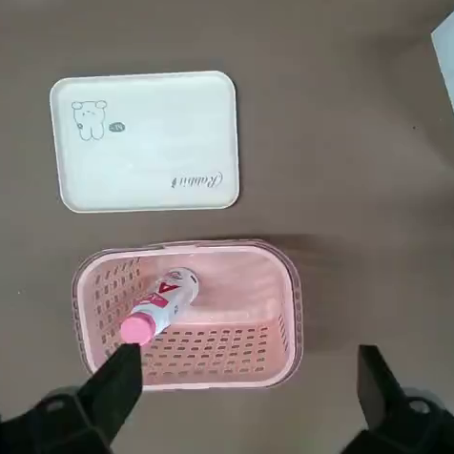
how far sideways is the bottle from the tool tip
Around 142 millimeters left.
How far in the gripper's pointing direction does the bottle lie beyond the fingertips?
Approx. 374 millimeters.
